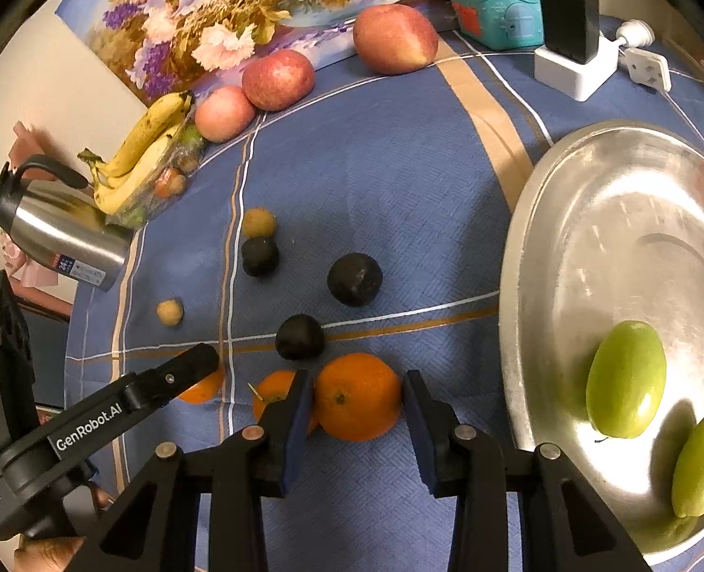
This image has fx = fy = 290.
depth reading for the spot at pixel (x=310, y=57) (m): 0.264
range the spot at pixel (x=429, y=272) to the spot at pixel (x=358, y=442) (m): 0.095
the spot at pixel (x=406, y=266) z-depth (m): 0.153
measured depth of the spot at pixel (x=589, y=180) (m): 0.111
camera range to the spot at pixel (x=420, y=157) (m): 0.169
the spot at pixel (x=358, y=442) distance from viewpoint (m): 0.132
